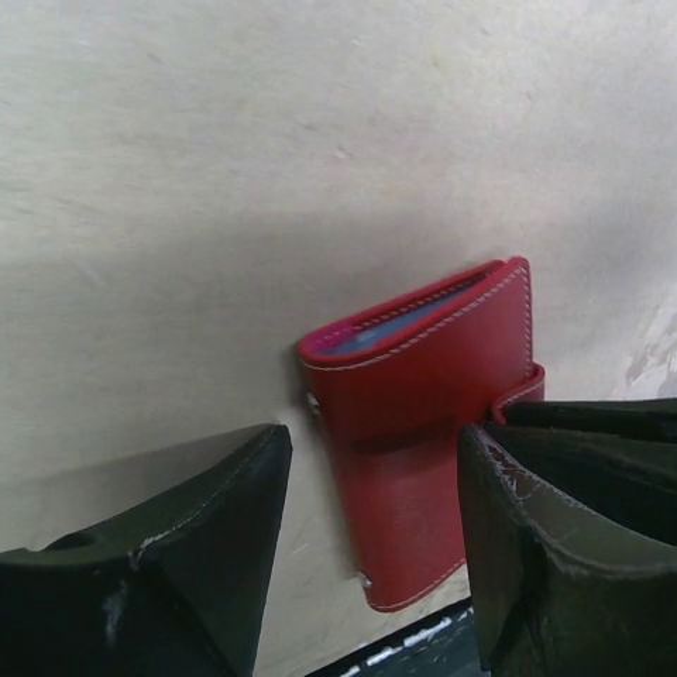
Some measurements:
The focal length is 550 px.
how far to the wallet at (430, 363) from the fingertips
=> 25 mm.
